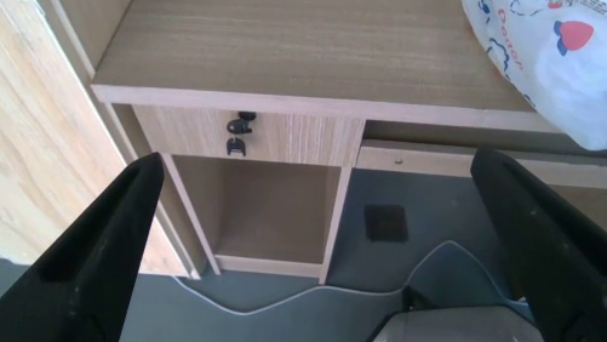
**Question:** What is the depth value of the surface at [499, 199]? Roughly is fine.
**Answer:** 12 cm

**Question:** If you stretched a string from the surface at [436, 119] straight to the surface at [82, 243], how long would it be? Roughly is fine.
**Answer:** 40 cm

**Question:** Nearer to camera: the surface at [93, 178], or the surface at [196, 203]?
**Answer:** the surface at [93, 178]

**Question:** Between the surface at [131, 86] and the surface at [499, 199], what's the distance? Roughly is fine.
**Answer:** 40 cm

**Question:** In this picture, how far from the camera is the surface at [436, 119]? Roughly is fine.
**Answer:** 44 cm

